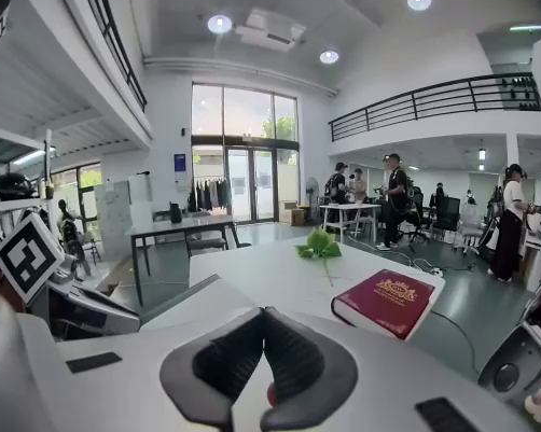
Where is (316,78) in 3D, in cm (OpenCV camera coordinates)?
(168.9, -507.4, 494.1)

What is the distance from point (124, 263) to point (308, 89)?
24.978 feet

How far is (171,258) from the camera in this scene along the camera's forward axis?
274.3 cm

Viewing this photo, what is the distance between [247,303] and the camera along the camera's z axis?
38.4cm

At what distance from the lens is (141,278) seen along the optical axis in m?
1.93

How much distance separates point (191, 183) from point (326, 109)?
18.304 ft

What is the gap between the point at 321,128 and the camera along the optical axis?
5.60 metres

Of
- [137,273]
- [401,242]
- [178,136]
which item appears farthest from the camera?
[178,136]

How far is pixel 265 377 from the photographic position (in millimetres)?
186

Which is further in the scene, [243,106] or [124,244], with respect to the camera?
[243,106]

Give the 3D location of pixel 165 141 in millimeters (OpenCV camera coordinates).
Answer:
(-2726, -1988, 3651)

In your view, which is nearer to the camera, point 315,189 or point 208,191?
point 208,191

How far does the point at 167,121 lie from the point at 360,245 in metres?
5.52

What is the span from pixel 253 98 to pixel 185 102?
7.034ft

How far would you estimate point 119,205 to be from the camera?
3033 mm

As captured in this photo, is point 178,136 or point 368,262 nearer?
point 368,262

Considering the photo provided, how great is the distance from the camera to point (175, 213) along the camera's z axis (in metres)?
1.71

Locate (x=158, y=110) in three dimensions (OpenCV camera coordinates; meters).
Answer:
(-2.938, -2.876, 3.448)

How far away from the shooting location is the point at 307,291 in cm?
42.6

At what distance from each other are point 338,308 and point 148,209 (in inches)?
177.18

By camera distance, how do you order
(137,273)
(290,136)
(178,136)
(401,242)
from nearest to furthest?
(137,273), (401,242), (178,136), (290,136)

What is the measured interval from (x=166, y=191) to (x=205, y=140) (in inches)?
69.09

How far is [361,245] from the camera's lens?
3007 mm
